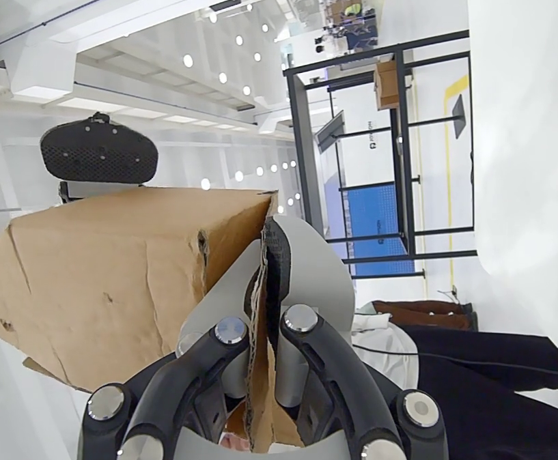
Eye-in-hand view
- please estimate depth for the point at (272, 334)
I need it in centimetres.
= 11.1
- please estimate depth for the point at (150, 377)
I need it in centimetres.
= 8.2
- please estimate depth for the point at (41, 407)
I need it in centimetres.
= 275.6
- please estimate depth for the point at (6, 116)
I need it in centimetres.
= 302.2
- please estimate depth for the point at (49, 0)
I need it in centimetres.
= 283.6
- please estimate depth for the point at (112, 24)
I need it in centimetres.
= 304.4
